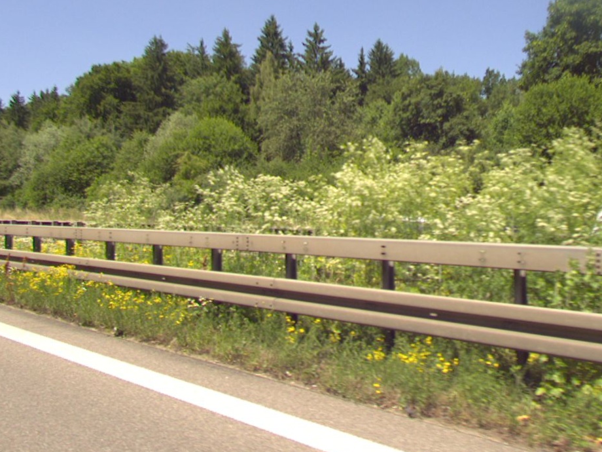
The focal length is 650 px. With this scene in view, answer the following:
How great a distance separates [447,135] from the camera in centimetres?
5093

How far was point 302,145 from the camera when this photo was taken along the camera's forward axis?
62.0 meters

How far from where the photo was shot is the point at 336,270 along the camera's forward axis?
8.06m

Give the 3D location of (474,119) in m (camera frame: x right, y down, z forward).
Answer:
(14.48, -8.63, 53.00)

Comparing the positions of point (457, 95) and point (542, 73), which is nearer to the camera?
point (542, 73)

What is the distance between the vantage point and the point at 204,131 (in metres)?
63.4

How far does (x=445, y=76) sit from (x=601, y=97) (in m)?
21.1

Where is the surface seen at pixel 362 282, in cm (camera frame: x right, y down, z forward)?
(79, 69, 817)

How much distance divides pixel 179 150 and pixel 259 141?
983cm

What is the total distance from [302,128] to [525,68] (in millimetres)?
24422

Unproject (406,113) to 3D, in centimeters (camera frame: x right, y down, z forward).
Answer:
(876, -907, 5320)

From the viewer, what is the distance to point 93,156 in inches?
3173

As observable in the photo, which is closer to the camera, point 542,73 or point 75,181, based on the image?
point 542,73

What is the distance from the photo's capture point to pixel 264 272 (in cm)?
814

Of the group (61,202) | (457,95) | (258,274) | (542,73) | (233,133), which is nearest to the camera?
(258,274)

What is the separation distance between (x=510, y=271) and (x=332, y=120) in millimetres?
57133

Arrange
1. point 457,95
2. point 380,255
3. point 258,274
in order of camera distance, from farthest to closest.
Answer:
1. point 457,95
2. point 258,274
3. point 380,255

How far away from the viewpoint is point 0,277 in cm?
1123

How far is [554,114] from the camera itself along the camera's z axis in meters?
33.2

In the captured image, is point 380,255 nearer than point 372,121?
Yes

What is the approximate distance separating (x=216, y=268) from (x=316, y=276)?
182 cm

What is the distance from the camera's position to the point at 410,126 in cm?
5446

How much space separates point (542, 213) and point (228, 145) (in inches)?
2362
